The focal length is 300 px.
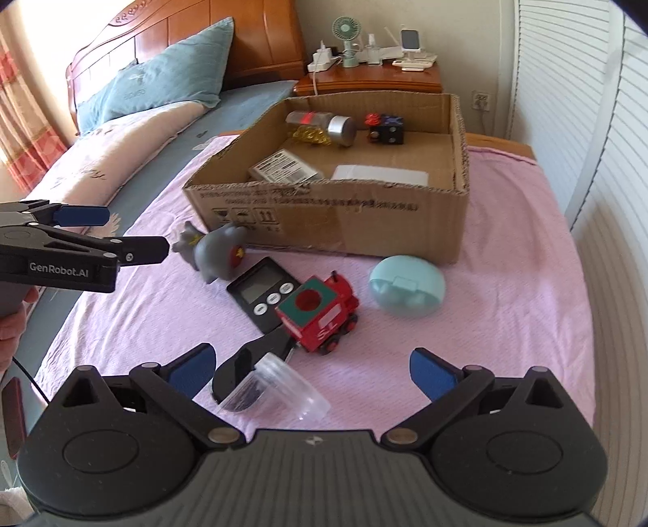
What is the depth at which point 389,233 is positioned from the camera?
0.229m

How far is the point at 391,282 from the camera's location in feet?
0.726

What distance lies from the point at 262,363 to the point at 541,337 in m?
0.207

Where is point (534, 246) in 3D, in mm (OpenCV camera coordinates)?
(212, -30, 234)

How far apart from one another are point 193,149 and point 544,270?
81.2cm

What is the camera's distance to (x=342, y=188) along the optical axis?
0.688 ft

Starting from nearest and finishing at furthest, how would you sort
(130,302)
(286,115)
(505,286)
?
(505,286) → (130,302) → (286,115)

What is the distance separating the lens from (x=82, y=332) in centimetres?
28.0

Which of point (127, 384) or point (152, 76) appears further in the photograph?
point (152, 76)

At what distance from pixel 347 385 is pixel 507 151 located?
15.13 inches

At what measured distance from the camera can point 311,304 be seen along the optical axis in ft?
0.625

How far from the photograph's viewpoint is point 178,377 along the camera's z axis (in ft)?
0.316

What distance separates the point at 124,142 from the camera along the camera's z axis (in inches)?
26.09

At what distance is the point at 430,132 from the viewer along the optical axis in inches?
14.53

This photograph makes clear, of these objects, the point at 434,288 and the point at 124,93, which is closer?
the point at 434,288

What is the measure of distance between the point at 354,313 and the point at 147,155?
0.827 meters

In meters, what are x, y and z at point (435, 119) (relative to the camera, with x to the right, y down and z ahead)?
(0.167, -0.219, 0.351)

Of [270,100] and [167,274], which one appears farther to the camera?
[270,100]

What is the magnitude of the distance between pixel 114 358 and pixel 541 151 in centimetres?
111.9

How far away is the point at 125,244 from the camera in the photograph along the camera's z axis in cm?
15.5

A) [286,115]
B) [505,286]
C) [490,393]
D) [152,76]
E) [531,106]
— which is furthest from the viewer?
[152,76]

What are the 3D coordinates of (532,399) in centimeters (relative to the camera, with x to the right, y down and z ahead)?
(6.7, 3.7, 7.0)

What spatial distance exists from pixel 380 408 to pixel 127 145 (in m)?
0.874
